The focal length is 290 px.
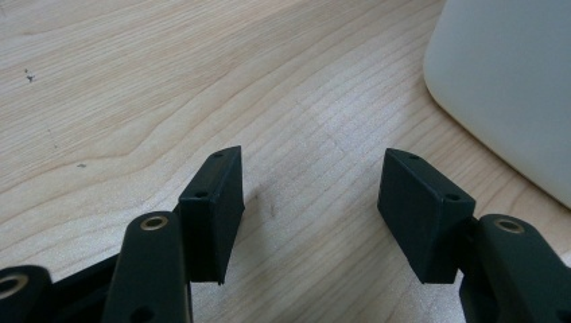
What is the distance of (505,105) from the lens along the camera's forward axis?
10.0 centimetres

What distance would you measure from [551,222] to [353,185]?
0.230 feet

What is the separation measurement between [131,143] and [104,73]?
1.91 inches

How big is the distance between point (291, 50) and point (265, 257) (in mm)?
102

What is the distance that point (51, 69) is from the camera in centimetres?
14.9

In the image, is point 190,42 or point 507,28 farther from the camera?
point 190,42

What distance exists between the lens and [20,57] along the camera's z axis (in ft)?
0.505

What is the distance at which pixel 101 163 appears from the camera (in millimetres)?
122

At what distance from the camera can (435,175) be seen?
7.6 centimetres

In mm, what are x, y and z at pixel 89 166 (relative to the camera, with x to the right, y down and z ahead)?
(-82, 2, 121)

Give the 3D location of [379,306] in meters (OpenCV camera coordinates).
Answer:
(0.030, 0.046, 0.093)

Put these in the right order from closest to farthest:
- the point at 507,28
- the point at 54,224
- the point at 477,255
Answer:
1. the point at 477,255
2. the point at 507,28
3. the point at 54,224

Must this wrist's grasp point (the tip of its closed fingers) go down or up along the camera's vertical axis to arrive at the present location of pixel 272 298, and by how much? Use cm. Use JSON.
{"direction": "down", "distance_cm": 3.7}

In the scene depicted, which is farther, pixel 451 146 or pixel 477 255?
pixel 451 146

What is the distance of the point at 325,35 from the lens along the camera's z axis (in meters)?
0.153

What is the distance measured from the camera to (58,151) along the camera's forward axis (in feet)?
0.412

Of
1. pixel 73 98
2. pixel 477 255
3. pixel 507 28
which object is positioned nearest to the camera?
pixel 477 255

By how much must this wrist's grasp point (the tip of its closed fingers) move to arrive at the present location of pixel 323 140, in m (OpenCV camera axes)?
(0.006, -0.016, 0.009)

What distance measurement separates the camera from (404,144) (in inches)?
4.74

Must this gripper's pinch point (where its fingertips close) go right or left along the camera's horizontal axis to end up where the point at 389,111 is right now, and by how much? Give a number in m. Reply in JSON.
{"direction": "right", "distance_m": 0.036}

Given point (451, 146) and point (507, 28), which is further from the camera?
point (451, 146)

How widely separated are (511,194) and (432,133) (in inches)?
1.40

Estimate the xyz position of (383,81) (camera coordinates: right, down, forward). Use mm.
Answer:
(46, -38, 137)

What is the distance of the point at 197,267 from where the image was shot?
0.073m

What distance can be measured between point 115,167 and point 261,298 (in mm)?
80

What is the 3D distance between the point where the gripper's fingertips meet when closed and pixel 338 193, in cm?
1.2

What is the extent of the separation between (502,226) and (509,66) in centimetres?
5.8
